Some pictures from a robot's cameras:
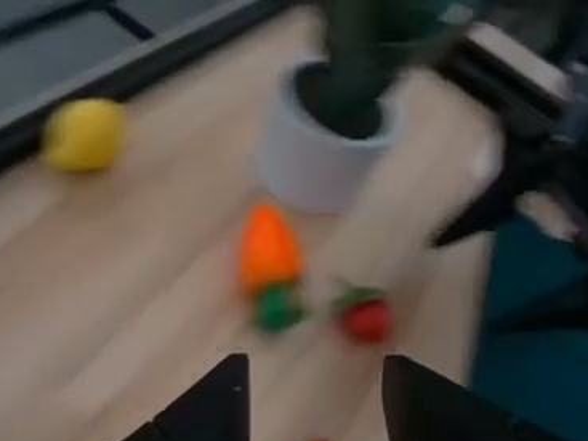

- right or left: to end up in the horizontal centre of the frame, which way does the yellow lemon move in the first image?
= right
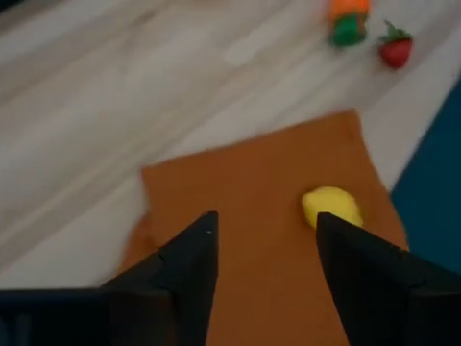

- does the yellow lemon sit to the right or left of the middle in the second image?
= right
